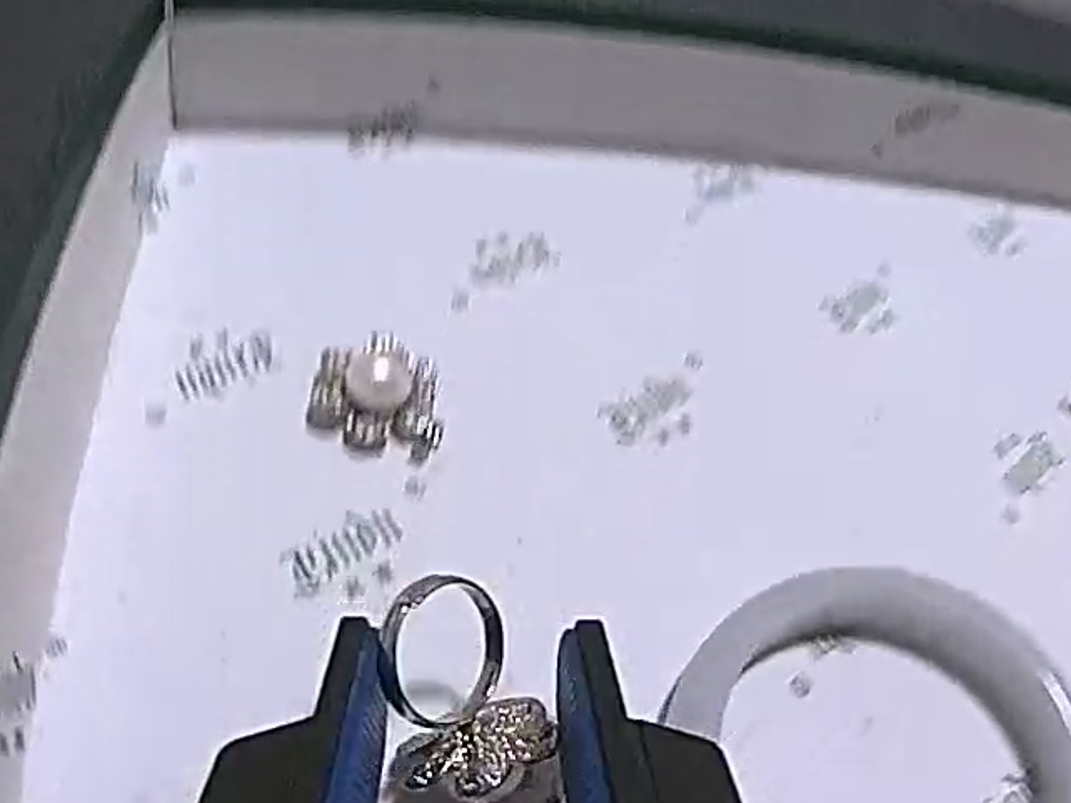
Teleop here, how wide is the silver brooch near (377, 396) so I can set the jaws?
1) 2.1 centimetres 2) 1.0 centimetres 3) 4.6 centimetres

1

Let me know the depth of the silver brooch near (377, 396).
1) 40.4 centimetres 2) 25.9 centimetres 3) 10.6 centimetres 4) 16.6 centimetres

4

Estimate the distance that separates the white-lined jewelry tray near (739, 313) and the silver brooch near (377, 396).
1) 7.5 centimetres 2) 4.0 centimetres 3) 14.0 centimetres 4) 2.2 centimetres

1

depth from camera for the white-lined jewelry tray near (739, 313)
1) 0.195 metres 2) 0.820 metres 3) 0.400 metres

1

